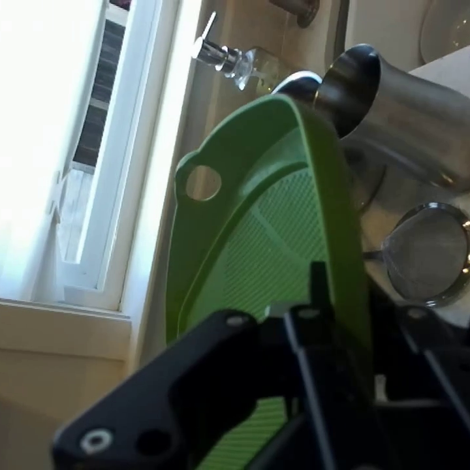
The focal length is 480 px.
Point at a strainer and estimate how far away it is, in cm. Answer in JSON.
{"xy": [427, 255], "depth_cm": 42.7}
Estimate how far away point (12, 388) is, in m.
0.602
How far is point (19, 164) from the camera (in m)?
0.647
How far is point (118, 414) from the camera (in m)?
0.090
